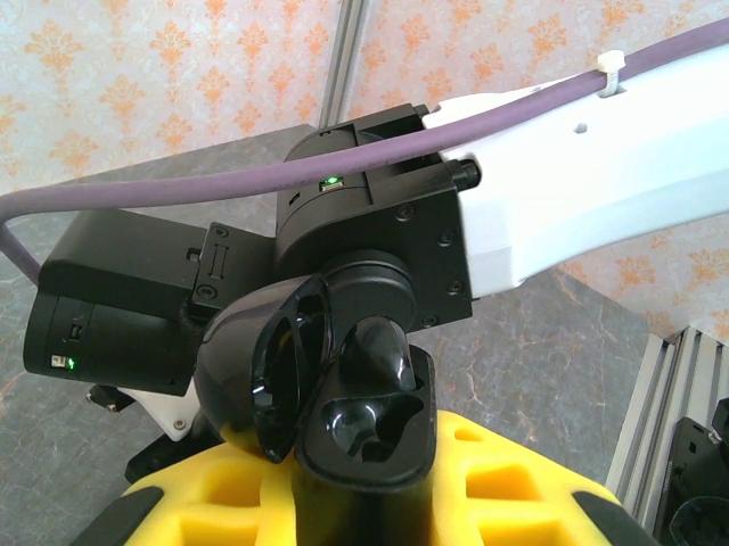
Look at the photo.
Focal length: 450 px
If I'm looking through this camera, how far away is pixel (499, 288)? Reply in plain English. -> Looks like 157 millimeters.
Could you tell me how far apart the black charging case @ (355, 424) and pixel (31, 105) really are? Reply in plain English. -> About 618 millimeters, straight-line.
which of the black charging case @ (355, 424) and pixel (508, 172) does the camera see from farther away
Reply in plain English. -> Looks like pixel (508, 172).
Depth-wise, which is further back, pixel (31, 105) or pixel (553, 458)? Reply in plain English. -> Pixel (31, 105) is farther.
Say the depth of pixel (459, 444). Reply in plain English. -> It's roughly 73 millimeters from the lens.
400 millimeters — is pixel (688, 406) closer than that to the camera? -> no
